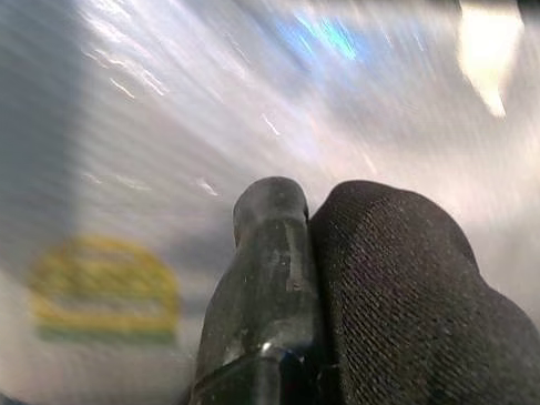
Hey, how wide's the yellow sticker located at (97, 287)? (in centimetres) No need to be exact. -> 8 cm
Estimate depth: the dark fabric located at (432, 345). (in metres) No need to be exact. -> 0.06 m
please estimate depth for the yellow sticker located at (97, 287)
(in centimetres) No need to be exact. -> 24 cm
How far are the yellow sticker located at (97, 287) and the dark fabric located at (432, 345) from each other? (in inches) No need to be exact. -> 9 in
